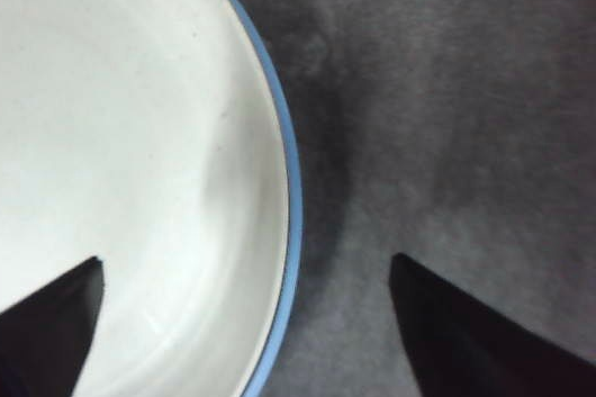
Along the tool axis, the white plate @ (82, 104) sits beyond the tool tip by 6.5 cm.
The alignment correction needed for the white plate @ (82, 104) in the gripper frame is 5.7 cm to the left and 2.4 cm up.
